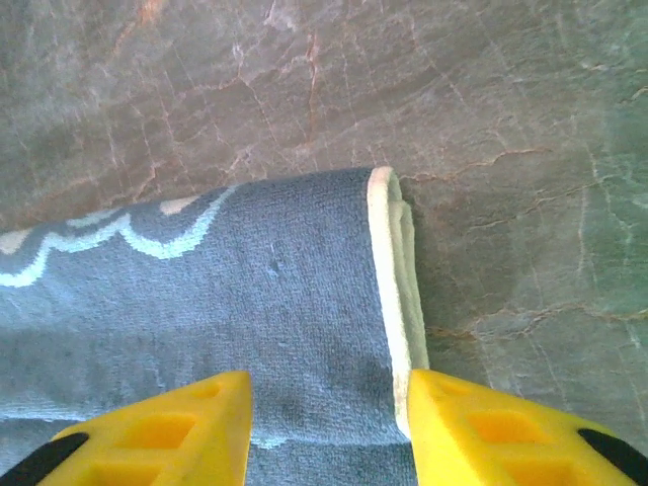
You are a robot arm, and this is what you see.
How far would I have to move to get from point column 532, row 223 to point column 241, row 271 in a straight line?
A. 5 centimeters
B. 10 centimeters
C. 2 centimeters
B
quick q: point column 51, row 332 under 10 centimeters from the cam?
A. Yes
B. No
B
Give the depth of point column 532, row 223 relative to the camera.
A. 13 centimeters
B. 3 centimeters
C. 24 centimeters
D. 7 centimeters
A
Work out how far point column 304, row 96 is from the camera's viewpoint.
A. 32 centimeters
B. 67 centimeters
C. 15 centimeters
C
